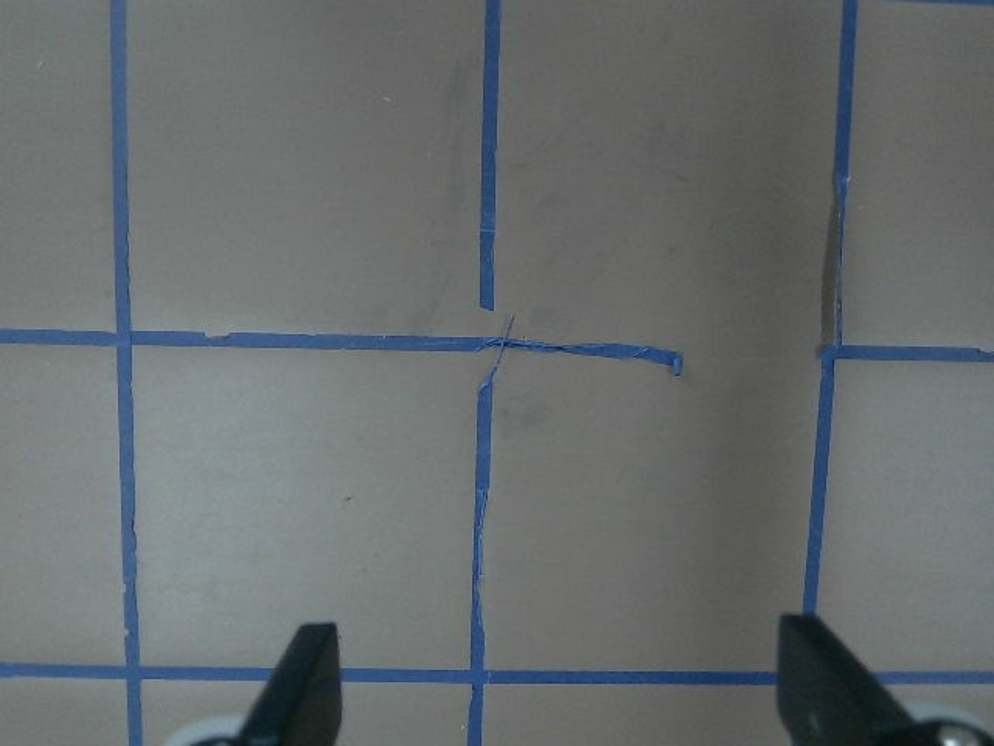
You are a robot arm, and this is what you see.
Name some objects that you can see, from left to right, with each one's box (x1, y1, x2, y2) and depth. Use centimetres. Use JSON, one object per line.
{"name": "blue tape strip", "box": [0, 329, 120, 347], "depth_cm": 48.4}
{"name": "blue tape strip", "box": [0, 662, 127, 681], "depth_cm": 51.1}
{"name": "blue tape strip", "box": [141, 667, 272, 682], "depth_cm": 51.4}
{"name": "blue tape strip", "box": [343, 668, 475, 685], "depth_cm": 51.7}
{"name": "blue tape strip", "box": [489, 670, 777, 685], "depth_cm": 51.9}
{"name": "blue tape strip", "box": [803, 359, 834, 614], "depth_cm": 50.1}
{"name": "blue tape strip", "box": [823, 345, 994, 364], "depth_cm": 49.9}
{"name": "blue tape strip", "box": [834, 0, 857, 345], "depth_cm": 47.6}
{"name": "blue tape strip", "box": [876, 671, 994, 685], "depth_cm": 52.7}

